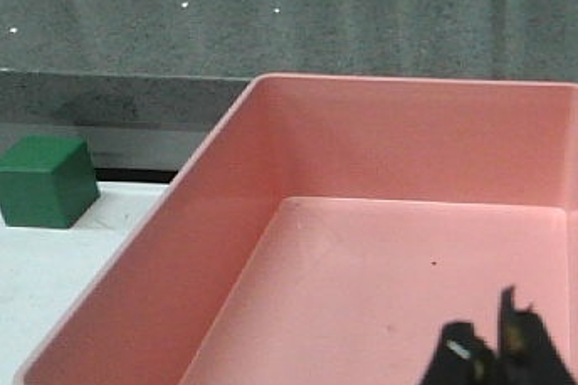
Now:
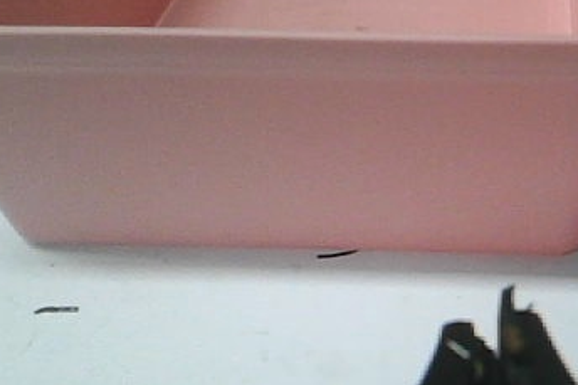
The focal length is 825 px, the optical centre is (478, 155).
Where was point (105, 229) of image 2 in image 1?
out of view
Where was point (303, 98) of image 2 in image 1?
out of view
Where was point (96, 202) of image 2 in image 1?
out of view
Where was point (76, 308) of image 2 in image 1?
out of view
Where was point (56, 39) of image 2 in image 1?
out of view
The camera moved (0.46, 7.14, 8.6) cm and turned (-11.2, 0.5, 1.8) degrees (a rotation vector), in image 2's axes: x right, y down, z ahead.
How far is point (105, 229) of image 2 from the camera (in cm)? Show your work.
Match in image 1: out of view, so can't triangulate
Depth by eye ≈ 31.1 cm
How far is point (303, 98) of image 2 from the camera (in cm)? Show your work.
Match in image 1: out of view, so can't triangulate
Depth by eye ≈ 26.0 cm
